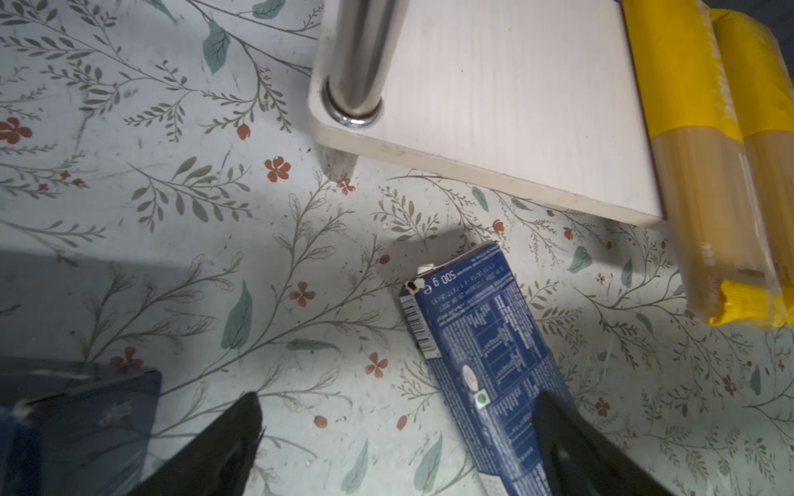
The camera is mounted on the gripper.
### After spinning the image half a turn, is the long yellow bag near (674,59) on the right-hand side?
no

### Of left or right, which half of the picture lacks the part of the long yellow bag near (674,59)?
left

